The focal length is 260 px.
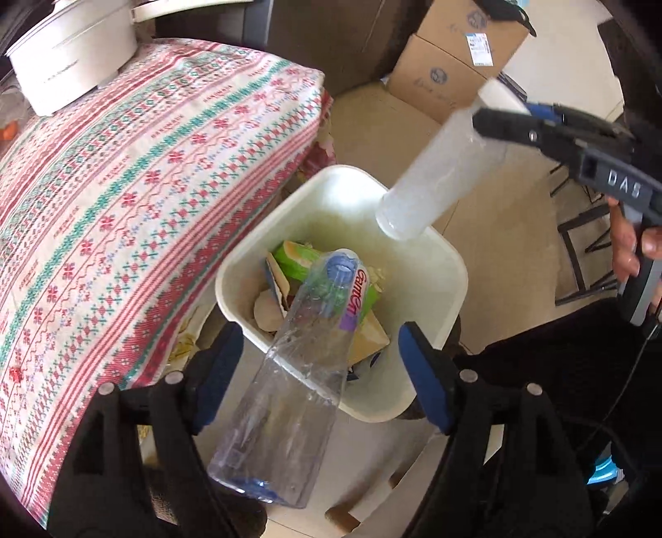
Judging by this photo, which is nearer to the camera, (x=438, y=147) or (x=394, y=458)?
(x=438, y=147)

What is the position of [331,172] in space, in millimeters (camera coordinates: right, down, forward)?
(12, -102, 279)

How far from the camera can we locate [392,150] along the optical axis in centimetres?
70.2

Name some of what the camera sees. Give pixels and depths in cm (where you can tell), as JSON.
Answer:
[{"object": "floor", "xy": [492, 232], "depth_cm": 69.5}, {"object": "white square plastic bin", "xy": [446, 286], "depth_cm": 29.6}, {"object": "blue cap", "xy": [341, 267]}]

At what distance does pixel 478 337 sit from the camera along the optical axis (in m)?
0.55

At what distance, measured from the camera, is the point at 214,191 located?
180 millimetres

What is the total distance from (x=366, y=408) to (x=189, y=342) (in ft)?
0.61

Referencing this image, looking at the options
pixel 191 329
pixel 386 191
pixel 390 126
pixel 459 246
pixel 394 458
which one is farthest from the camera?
pixel 390 126

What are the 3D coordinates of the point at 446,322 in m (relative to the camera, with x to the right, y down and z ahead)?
(0.139, 0.067, 0.252)

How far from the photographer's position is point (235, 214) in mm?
196

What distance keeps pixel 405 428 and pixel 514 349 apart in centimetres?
31.1

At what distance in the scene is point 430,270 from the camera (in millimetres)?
320

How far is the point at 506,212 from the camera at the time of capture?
2.511 ft

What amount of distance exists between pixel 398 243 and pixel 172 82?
0.37 m

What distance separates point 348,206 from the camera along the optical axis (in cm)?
33.1

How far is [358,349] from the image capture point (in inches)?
12.86

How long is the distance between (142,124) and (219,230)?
0.543 feet

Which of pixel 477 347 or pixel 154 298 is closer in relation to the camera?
pixel 154 298
